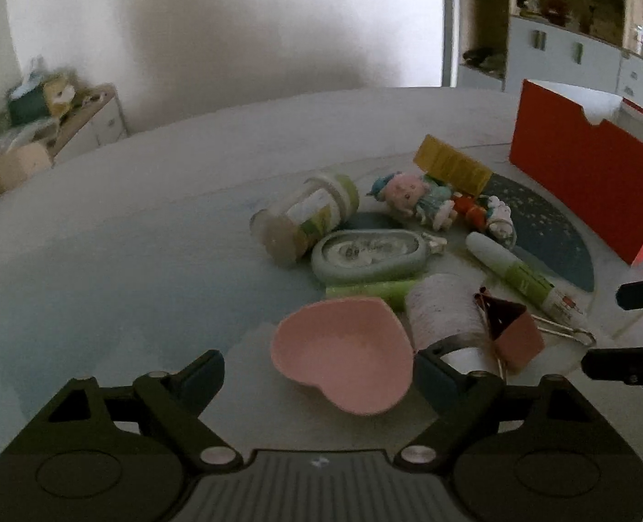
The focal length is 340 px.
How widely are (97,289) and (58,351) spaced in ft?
0.20

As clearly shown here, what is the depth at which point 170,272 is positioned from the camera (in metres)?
0.24

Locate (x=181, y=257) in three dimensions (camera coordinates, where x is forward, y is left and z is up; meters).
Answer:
(0.254, 0.111, 0.004)

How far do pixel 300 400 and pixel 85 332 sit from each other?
0.17 metres

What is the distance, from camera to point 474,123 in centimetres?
44.2

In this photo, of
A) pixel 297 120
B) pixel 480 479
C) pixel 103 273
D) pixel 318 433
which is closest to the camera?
pixel 480 479

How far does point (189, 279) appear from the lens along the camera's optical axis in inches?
9.22

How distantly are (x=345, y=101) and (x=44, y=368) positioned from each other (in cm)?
53.3

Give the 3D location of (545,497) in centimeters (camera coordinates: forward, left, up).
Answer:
(3.7, -3.8, -3.9)

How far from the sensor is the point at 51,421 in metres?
0.06

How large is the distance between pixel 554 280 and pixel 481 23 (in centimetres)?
311.5

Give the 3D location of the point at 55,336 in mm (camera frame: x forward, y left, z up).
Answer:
(197, 202, -55)

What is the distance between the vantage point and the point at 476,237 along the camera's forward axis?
23.2 cm

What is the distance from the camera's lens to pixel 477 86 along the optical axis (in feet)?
7.78

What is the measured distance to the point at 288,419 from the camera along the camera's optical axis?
0.512ft

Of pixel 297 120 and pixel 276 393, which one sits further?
pixel 297 120

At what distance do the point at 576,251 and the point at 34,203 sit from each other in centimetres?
67.1

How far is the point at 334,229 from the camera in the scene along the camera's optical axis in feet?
0.87

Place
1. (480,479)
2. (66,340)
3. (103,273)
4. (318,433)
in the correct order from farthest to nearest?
(103,273), (66,340), (318,433), (480,479)

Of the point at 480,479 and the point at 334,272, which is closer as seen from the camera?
the point at 480,479

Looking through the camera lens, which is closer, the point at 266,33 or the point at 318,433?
the point at 318,433

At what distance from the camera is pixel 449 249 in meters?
0.24
